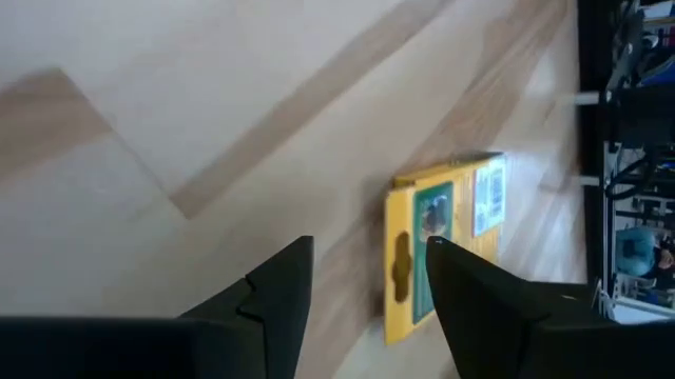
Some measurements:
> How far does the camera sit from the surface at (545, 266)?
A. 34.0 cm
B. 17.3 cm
A
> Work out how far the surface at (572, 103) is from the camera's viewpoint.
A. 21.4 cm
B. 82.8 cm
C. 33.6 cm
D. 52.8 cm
C
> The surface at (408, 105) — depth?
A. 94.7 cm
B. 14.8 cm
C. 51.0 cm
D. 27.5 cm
B
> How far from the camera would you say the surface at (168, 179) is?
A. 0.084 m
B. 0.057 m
A
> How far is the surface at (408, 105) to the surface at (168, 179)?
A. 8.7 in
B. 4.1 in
B
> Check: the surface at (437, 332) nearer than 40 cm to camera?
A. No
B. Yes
B
